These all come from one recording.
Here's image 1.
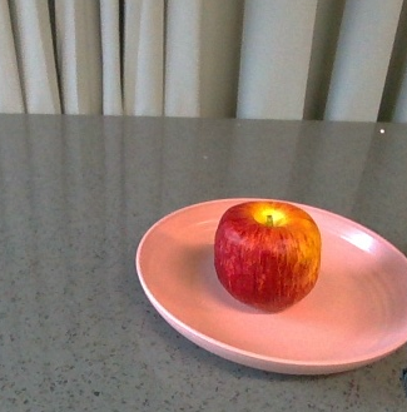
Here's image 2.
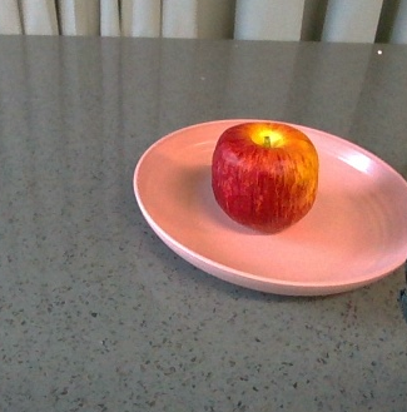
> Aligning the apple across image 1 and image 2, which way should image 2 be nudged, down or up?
down
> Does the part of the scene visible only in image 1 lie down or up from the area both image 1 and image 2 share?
up
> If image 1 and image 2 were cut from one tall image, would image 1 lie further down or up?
up
